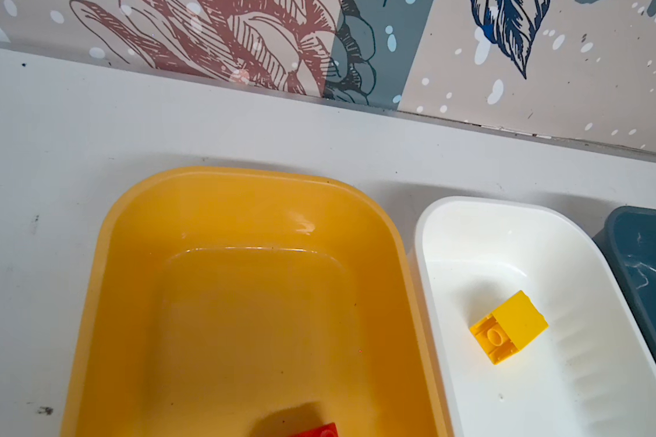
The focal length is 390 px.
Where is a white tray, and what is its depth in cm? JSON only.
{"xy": [574, 401], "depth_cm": 30.2}
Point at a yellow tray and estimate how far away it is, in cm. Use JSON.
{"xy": [252, 333], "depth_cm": 25.1}
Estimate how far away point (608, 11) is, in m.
0.404
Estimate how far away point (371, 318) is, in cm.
26.6
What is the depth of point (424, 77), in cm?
42.9
